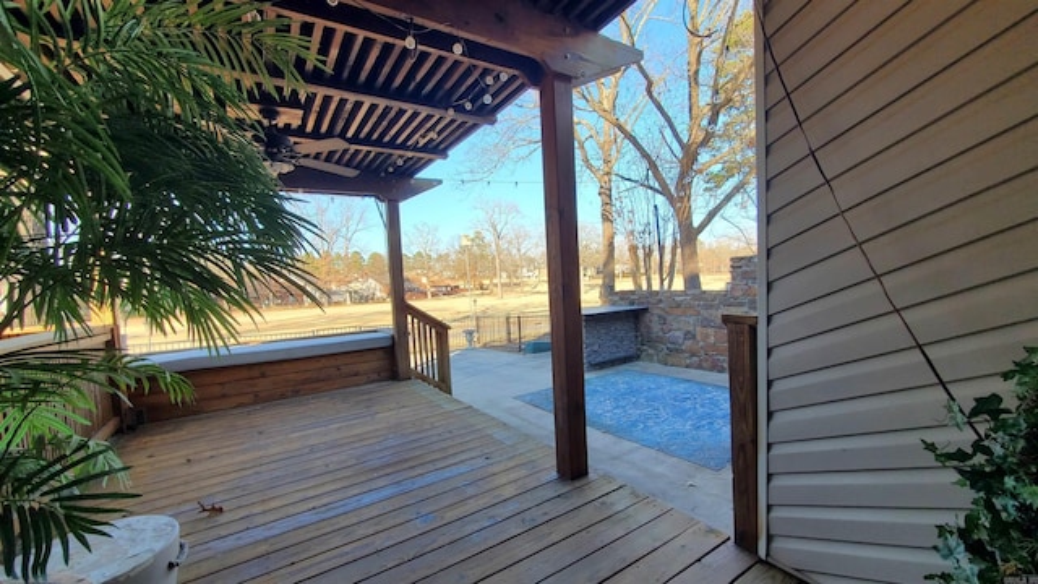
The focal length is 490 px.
- does the camera sit more than 6.1 m from the wooden support post @ x=563, y=274
[a] No [b] Yes
- a
- From where this photo was taken, how far away is the spot at pixel x=886, y=247?
[a] 2.2 m [b] 1.3 m
- a
- Distance of the spot at pixel x=917, y=315 from the lens?
[a] 9.9 m [b] 2.1 m [c] 1.0 m [d] 4.6 m
- b
- is the spot at pixel x=513, y=26 behind the spot at pixel x=962, y=77 depth-wise
[a] Yes [b] No
- a
